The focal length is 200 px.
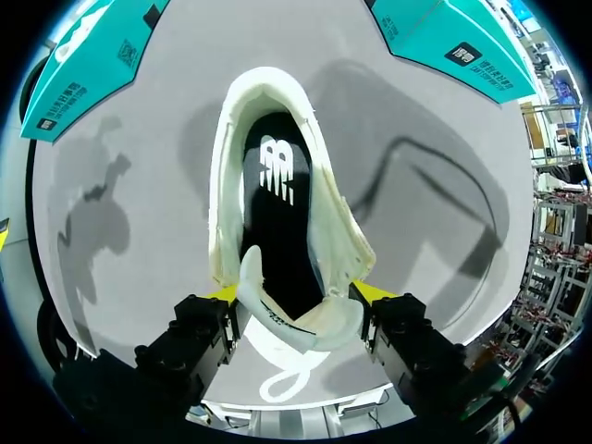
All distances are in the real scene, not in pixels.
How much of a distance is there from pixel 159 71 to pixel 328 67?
24.4 centimetres

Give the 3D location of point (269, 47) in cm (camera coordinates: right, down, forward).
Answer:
(-3.7, -21.6, 18.7)

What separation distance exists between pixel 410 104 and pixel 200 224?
312 mm

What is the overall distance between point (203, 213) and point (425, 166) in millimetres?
285

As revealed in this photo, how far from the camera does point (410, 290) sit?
23.7cm

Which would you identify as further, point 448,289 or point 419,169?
point 448,289

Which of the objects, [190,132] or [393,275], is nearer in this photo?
[190,132]

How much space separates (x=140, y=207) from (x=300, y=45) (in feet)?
0.981

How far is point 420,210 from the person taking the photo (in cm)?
22.5

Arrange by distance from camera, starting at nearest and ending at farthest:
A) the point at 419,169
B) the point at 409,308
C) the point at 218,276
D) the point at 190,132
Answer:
the point at 409,308 → the point at 218,276 → the point at 190,132 → the point at 419,169

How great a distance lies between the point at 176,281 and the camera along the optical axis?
0.208 m

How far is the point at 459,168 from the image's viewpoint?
0.225 meters

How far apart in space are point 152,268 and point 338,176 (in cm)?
26.8

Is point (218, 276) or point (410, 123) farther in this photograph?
point (410, 123)

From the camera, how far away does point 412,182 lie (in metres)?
0.220

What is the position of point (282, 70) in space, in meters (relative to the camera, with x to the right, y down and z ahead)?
(-0.019, -0.173, 0.193)

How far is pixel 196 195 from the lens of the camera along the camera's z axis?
0.659 feet

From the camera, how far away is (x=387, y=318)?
0.065 m

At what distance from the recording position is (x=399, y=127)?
21.1 centimetres

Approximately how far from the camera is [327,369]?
0.793ft

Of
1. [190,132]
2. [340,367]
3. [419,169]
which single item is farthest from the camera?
[340,367]

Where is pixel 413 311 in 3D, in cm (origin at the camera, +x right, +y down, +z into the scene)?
(5.0, 4.2, 6.6)

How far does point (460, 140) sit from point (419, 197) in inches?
5.60
